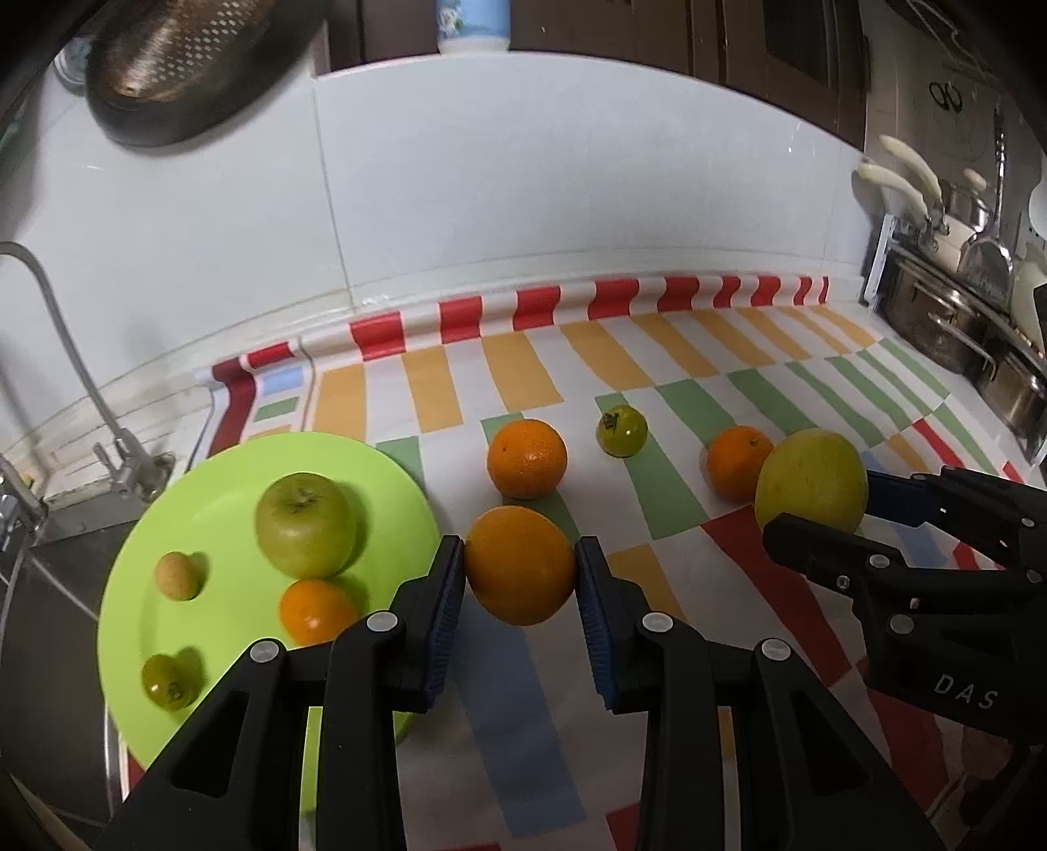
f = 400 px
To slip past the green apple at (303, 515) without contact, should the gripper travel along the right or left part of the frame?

right

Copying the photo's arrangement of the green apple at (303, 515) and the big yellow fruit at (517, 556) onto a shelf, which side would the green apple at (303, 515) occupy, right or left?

left

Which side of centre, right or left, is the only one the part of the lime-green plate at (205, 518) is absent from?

right

